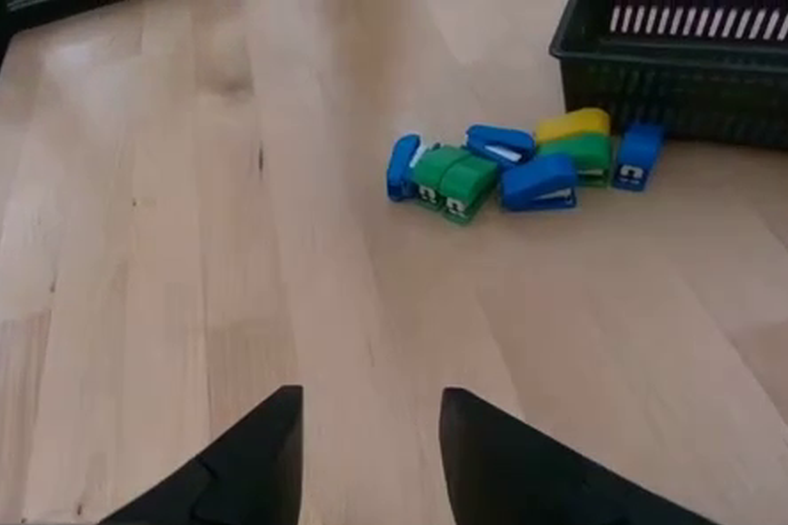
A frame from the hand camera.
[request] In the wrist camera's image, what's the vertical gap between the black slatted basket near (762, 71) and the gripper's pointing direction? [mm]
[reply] up 69 mm
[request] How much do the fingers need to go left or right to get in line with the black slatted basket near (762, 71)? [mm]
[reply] right 192 mm
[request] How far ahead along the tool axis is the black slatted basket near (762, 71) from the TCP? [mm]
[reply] 192 mm
